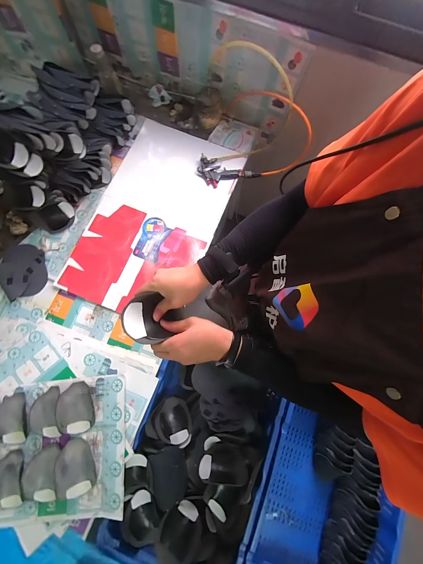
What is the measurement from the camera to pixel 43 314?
0.810 meters

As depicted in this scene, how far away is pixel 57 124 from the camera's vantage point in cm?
76.7

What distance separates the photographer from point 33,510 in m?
0.675

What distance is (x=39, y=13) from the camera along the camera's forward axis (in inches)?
33.33

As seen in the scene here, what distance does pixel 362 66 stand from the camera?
0.742 metres

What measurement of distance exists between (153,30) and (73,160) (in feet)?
2.017

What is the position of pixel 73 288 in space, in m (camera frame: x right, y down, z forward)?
(-0.506, 0.024, 0.820)

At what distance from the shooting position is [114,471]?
26.96 inches

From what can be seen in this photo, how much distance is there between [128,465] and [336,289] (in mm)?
838

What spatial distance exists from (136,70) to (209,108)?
0.429 m

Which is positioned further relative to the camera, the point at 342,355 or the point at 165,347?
the point at 165,347

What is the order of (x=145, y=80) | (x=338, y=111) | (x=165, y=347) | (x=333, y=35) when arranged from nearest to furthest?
(x=165, y=347), (x=333, y=35), (x=338, y=111), (x=145, y=80)

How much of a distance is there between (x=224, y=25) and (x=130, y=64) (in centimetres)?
50.0

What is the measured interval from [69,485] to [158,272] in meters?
0.746

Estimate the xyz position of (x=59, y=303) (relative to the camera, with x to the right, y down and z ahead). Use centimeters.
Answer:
(-55.2, 7.7, 81.2)

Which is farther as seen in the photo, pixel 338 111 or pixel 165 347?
pixel 338 111

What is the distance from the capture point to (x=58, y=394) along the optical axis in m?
0.740

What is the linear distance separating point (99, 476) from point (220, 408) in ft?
1.381

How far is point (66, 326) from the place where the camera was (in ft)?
2.627

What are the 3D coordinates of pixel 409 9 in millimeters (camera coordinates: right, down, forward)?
(559, -770, 630)

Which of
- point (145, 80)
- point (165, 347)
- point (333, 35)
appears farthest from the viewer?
point (145, 80)

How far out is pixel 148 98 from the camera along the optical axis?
103.4 centimetres

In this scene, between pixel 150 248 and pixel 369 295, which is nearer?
pixel 369 295
